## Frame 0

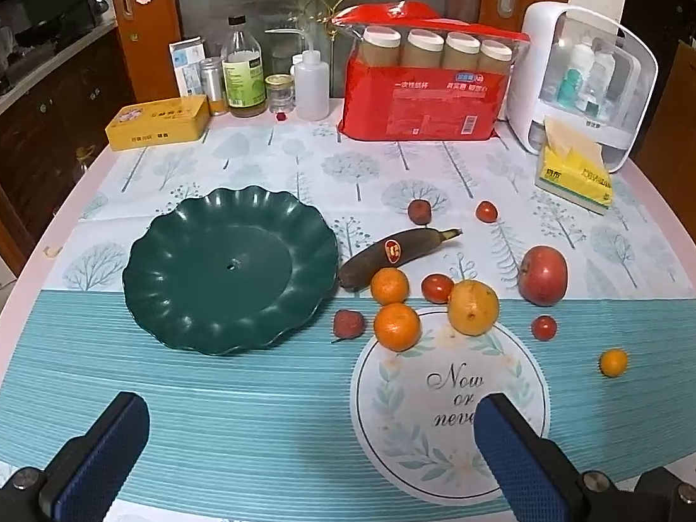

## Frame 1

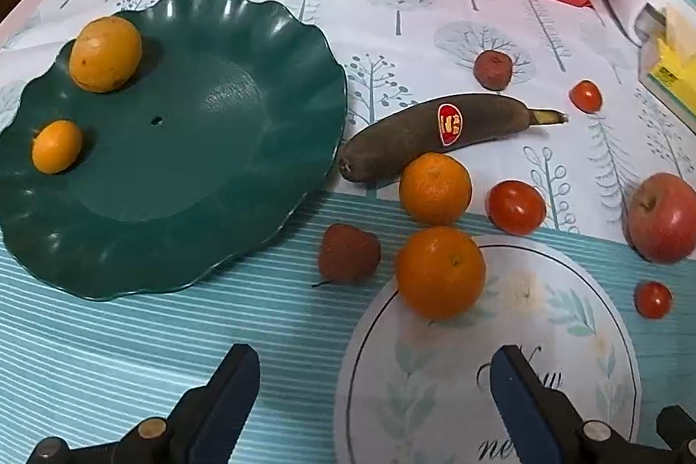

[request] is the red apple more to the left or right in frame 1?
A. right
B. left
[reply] A. right
